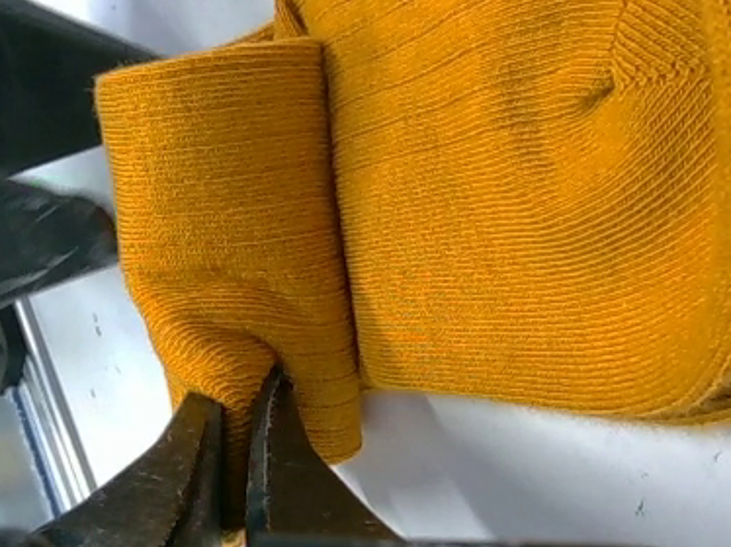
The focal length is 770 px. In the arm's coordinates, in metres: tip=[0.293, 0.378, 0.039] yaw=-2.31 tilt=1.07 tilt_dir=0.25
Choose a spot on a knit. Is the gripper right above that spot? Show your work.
Knit: pixel (534, 153)
Spot straight below the gripper: (316, 371)
Gap right in the picture ~ 0.047 m
Gap up in the picture ~ 0.052 m
Picture right, in the arm's axes = (cos(yaw), sin(yaw)) = (cos(-2.31), sin(-2.31)) = (-0.674, -0.739)
Picture up, in the arm's axes = (-sin(yaw), cos(yaw)) = (0.739, -0.674)
Move = gap right * picture right + gap up * picture up = 0.047 * (-0.674, -0.739) + 0.052 * (0.739, -0.674) = (0.007, -0.070) m
New position = tip + move = (0.293, 0.378) + (0.007, -0.070) = (0.300, 0.308) m
Distance to move = sqrt(0.007**2 + (-0.070)**2) = 0.070 m
Lined up (within 0.02 m)? 0.070 >= 0.02, so no
